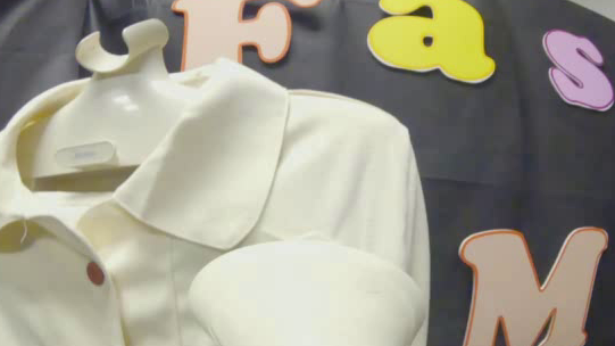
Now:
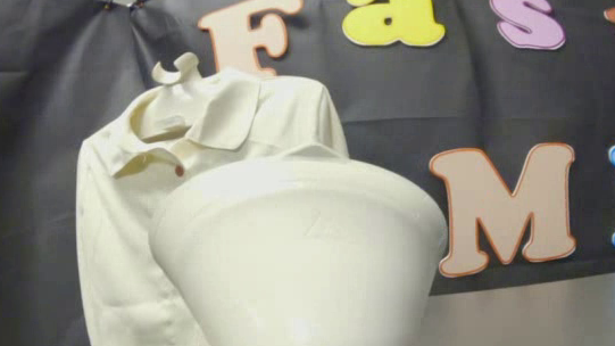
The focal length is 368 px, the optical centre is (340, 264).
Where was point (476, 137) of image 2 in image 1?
[515, 210]
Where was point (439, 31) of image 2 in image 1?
[488, 66]
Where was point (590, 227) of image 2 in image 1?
[603, 320]
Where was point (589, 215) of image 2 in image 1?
[605, 308]
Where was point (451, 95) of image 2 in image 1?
[494, 152]
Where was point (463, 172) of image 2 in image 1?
[495, 261]
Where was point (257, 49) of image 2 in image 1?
[245, 47]
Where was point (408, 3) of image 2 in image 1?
[456, 25]
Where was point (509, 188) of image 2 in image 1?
[540, 280]
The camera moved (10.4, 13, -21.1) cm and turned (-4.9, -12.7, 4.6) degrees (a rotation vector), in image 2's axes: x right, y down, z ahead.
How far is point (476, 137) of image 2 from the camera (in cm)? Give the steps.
Same point in image 1: (515, 210)
Lens distortion: too large to triangulate
Depth by eye: about 66.6 cm
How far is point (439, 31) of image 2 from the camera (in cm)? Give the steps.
Same point in image 1: (488, 66)
Lens distortion: too large to triangulate
Depth by eye: about 61.1 cm
